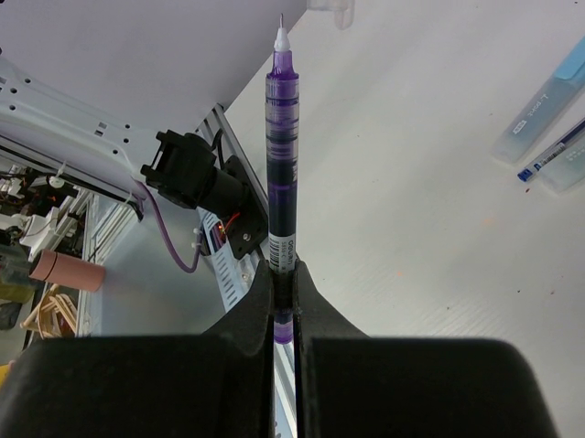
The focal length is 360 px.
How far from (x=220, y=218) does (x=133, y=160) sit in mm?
154

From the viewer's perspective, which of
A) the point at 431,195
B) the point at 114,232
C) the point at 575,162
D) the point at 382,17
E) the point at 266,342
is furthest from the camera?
the point at 114,232

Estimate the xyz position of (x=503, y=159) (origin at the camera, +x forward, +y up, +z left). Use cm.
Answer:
(30.5, 5.1, -18.1)

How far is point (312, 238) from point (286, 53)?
34.0 centimetres

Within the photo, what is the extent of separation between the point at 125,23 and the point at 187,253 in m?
0.41

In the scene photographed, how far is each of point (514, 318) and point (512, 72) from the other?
0.738 ft

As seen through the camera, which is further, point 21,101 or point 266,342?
point 21,101

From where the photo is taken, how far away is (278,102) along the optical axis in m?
0.10

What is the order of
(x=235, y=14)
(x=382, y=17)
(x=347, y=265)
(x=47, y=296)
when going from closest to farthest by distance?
(x=347, y=265)
(x=382, y=17)
(x=235, y=14)
(x=47, y=296)

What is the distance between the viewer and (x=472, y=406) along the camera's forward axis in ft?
0.10

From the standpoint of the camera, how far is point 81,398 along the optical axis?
0.03 metres

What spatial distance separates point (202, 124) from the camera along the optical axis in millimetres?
769

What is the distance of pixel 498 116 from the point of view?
0.32 meters

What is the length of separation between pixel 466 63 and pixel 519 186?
157 millimetres

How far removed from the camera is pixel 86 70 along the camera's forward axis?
2.092ft

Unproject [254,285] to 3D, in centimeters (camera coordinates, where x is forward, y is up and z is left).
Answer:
(11.6, -2.2, 1.2)

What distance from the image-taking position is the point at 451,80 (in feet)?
1.23

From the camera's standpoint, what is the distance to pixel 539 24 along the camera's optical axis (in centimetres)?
33.1

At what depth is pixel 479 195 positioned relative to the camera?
1.010 feet

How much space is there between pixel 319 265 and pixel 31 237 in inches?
48.48

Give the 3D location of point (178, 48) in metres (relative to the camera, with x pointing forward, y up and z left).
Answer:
(0.669, 0.322, 0.214)

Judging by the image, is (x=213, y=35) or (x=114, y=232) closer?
(x=213, y=35)
